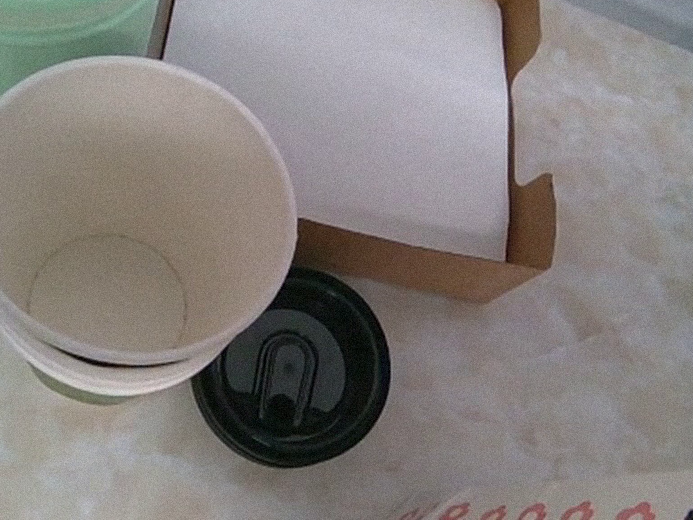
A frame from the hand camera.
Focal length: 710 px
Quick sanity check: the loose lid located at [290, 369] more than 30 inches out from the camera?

no

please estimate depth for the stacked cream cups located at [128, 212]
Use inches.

10.5 inches

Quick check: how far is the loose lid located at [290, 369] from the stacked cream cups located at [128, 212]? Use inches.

4.3 inches

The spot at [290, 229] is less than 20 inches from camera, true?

yes

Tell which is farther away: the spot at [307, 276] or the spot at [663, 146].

the spot at [663, 146]

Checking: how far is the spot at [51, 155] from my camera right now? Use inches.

8.5 inches

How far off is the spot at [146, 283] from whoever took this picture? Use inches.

11.2 inches

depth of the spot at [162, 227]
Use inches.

10.7 inches

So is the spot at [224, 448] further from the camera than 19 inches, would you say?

no

